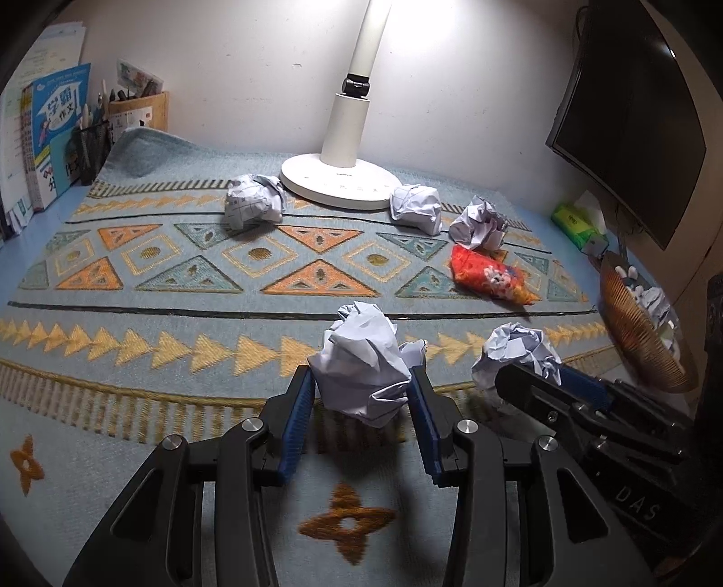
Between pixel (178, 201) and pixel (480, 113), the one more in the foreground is pixel (178, 201).
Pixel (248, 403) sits five inches from the camera.
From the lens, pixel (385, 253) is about ten inches away.
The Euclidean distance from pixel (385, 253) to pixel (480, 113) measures fourteen inches.
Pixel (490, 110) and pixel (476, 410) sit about eighteen inches from each other.
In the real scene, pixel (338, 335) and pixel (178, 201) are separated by ten inches, point to point.
